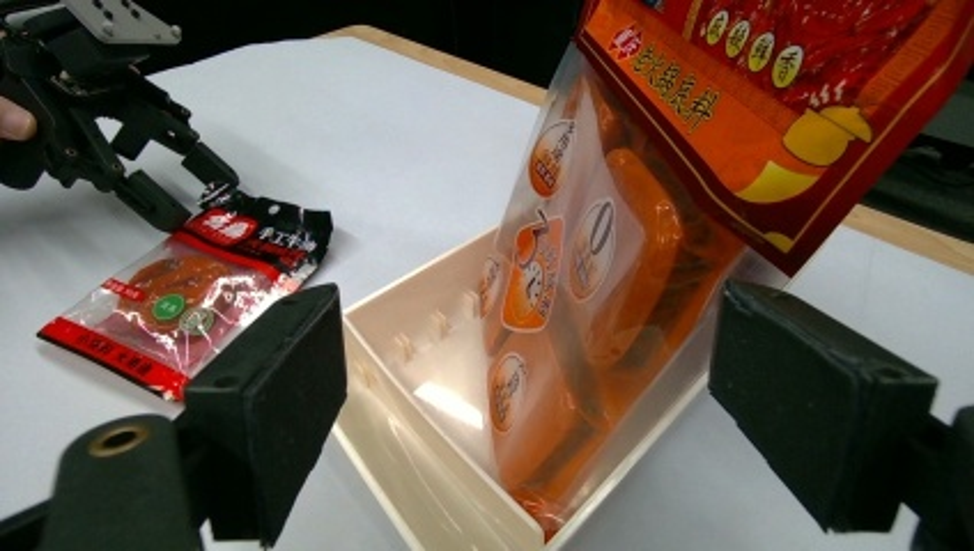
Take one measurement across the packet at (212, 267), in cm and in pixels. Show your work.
Actual size ≈ 15.1 cm
Opposite edges: (109, 365), (283, 202)
Size in pixels = √((283 − 109)² + (365 − 202)²) = 238 px
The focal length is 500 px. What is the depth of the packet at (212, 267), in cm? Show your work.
Depth = focal length × actual size ÷ size in pixels = 500 × 15.1 ÷ 238 = 31.7 cm
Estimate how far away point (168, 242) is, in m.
0.326
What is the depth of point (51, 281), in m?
0.326
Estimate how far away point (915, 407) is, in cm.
6.2
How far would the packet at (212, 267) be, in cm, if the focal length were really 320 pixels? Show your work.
Depth = focal length × actual size ÷ size in pixels = 320 × 15.1 ÷ 238 = 20.3 cm
